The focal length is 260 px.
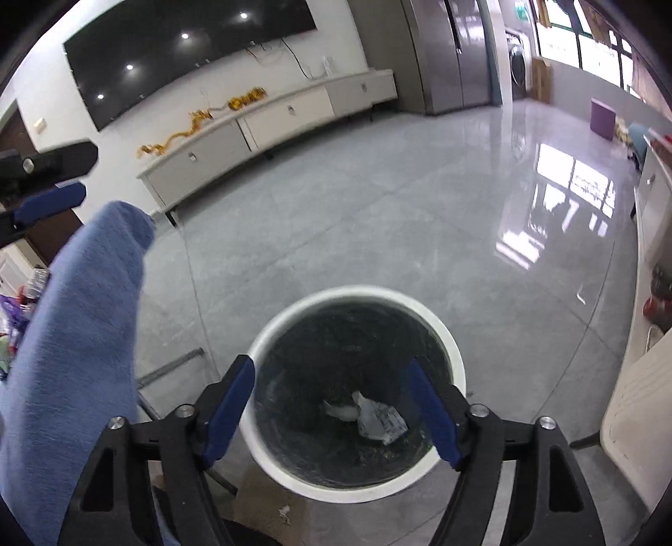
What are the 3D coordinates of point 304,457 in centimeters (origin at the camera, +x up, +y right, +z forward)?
(-18.4, -3.1, 24.6)

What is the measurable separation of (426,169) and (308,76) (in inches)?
47.71

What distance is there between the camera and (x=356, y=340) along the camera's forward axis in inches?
15.23

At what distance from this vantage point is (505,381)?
16.38 inches

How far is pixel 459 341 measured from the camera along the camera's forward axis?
501 mm

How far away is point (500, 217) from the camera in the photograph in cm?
69.3

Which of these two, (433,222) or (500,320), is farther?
(433,222)

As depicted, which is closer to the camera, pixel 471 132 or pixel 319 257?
pixel 319 257

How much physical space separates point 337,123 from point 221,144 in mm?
957

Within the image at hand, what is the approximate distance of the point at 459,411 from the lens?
0.241 feet

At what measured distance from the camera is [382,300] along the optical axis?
0.309 metres

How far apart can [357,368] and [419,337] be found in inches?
6.34

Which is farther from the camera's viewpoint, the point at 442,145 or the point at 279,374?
the point at 442,145

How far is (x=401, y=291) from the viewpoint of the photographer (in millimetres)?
620

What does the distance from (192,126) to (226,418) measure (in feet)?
5.583

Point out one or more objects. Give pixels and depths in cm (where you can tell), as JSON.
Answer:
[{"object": "blue-clad leg", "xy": [76, 336]}, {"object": "small scrap", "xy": [284, 511], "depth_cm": 32.5}, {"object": "white-rimmed bin", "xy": [456, 357], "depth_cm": 23.4}]

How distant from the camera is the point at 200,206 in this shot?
133.6 centimetres

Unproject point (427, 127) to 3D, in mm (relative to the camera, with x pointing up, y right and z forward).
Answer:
(1034, 600, 1303)
